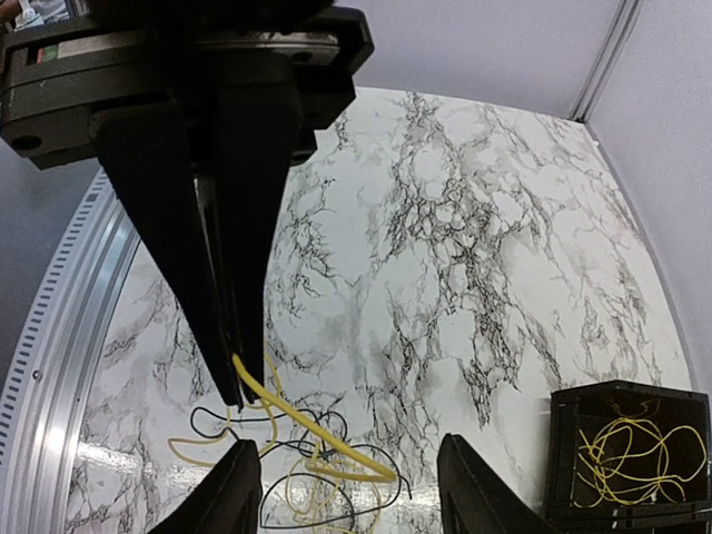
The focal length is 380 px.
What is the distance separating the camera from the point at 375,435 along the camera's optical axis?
0.314m

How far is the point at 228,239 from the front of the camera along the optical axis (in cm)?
8.5

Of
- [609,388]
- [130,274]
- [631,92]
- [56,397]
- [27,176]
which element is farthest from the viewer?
[631,92]

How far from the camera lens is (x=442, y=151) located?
1.748 feet

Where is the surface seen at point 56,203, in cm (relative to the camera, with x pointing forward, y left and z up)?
(44.4, 42.3, 8.9)

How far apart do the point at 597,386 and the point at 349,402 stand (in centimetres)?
22.6

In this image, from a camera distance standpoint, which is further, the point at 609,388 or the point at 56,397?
the point at 56,397

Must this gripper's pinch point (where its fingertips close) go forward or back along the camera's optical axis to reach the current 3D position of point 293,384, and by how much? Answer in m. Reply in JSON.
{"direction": "forward", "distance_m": 0.242}

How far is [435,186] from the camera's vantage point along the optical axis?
0.490 metres

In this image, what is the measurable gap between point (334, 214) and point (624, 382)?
357 millimetres

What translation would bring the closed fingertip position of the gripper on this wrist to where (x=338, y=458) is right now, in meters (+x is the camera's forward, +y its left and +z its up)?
(0.207, 0.008, -0.115)

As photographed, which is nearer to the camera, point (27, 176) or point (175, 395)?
point (175, 395)

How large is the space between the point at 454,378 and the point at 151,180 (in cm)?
33.5

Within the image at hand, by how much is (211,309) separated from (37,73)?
0.225ft

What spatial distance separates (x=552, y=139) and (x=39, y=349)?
81.1 cm

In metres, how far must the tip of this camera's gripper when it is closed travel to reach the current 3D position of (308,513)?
0.238

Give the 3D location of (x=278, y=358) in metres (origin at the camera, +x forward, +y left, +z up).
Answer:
(0.349, 0.064, -0.088)

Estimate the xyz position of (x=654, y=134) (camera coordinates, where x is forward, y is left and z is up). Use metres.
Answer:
(0.467, -0.508, 0.215)

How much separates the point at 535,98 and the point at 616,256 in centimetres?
39.8

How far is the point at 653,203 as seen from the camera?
1.575 feet

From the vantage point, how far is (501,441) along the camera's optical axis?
12.31 inches

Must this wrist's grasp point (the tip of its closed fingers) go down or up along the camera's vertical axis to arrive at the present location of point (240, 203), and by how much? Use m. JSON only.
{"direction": "up", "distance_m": 0.066}

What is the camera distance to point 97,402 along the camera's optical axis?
0.305 m

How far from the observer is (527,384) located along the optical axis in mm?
344

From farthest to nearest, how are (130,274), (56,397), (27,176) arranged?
(27,176)
(130,274)
(56,397)

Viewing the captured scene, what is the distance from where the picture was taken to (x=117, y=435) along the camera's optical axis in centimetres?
29.0

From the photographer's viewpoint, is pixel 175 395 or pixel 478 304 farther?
pixel 478 304
